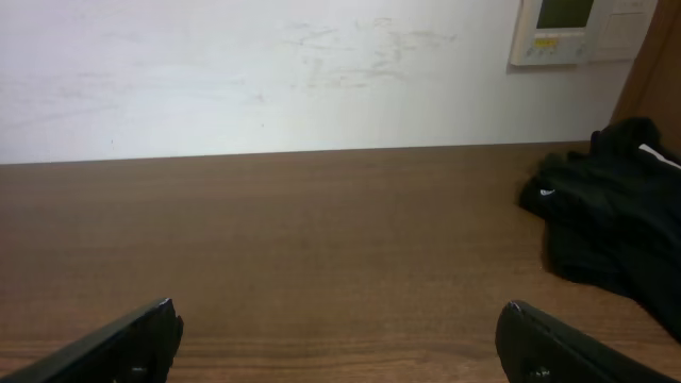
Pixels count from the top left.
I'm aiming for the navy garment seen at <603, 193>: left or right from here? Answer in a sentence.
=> To line up with the navy garment seen at <603, 193>, the gripper must shift right.
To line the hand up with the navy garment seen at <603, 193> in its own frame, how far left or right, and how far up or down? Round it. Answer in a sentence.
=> The in-plane displacement from the gripper axis to the navy garment seen at <603, 193> amounts to 12 in right and 4 in down.
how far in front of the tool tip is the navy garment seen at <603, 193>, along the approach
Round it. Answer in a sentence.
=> Only counting the approach direction, the navy garment seen at <603, 193> is forward of the fingertip plane by 12 in.
